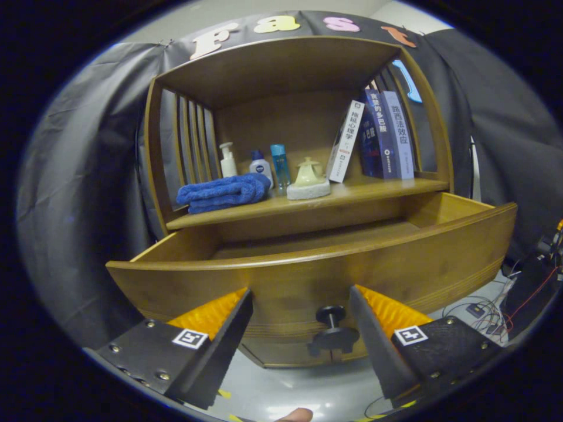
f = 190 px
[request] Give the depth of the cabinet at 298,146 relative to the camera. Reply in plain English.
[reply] About 59.8 cm from the camera.
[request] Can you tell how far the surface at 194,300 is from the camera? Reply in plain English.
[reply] About 15.3 cm.
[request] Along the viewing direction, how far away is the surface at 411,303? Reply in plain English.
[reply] 13.4 cm from the camera.
